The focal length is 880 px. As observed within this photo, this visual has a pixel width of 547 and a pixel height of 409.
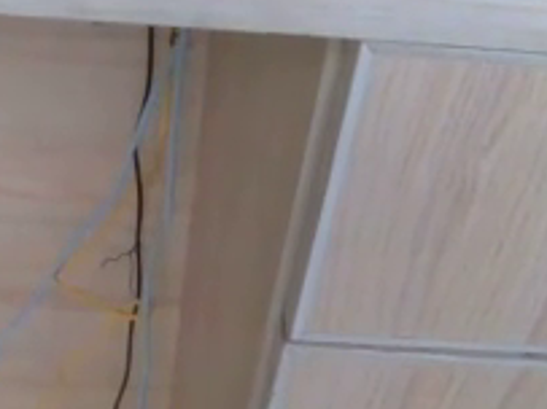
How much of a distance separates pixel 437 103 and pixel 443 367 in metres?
0.122

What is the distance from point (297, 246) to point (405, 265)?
37 mm

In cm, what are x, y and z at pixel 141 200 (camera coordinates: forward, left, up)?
(87.0, 13.0, 0.3)

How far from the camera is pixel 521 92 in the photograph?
0.264m

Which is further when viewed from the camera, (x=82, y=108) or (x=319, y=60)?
(x=82, y=108)

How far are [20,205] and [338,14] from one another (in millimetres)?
697

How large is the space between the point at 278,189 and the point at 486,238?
0.247 feet

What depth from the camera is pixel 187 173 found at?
0.847 meters

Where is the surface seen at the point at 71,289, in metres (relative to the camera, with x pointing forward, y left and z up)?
(0.952, 0.221, -0.093)

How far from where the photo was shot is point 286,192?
0.316 meters

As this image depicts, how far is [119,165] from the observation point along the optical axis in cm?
85.7

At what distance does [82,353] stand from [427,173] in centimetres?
81.9

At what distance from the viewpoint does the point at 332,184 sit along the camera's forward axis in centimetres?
28.0

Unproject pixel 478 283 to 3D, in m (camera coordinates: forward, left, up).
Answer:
(0.315, -0.070, -0.028)

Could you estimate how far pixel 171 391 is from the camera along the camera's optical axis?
101.8cm

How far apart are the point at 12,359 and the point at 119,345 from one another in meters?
0.139

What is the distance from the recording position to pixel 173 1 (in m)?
0.236

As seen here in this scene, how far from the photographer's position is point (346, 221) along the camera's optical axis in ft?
0.953

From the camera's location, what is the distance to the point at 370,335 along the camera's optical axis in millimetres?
328
